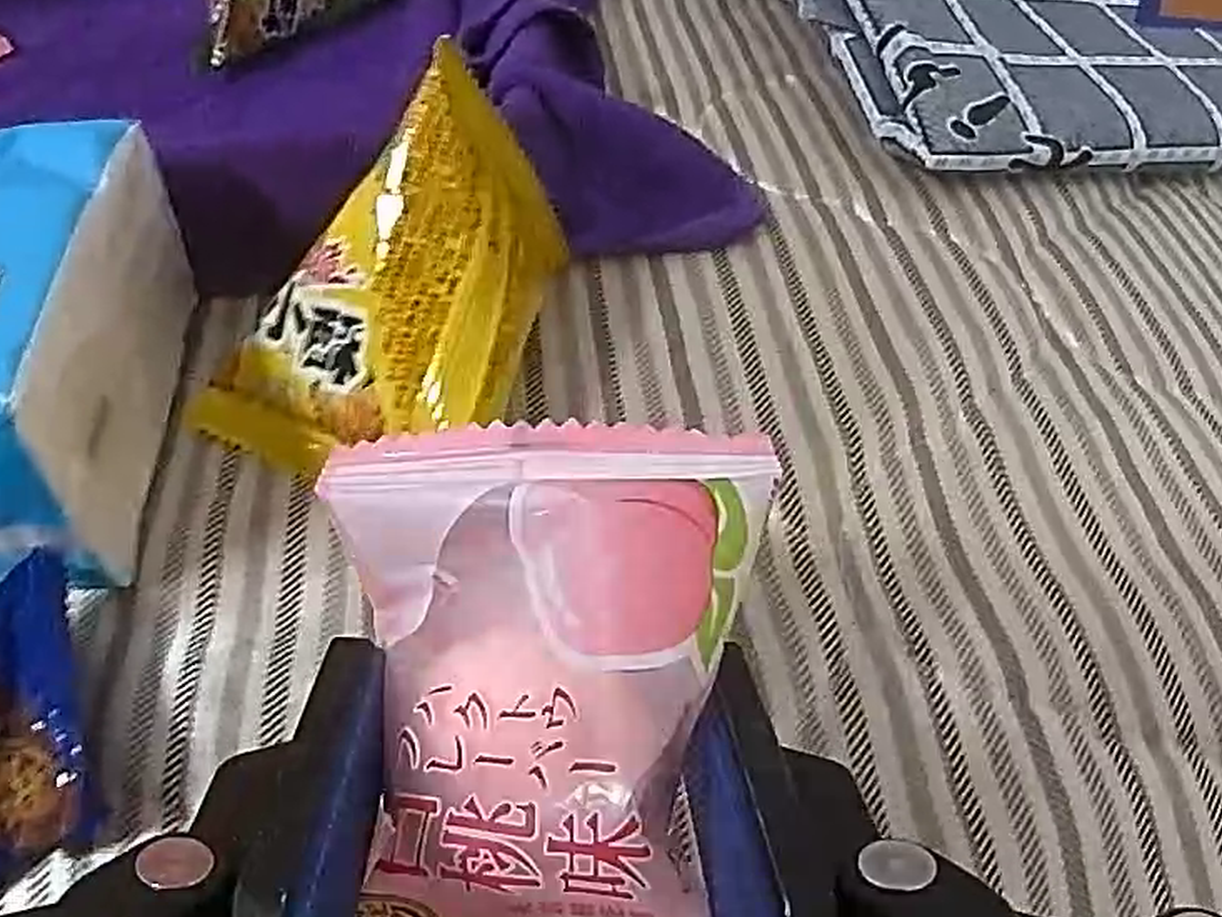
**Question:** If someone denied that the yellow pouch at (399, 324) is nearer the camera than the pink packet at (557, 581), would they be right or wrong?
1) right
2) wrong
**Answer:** 1) right

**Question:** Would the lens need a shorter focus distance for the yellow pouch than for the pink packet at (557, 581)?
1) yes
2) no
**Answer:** 2) no

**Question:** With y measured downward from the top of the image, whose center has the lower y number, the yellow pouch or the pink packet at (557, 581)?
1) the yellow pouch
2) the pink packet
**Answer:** 1) the yellow pouch

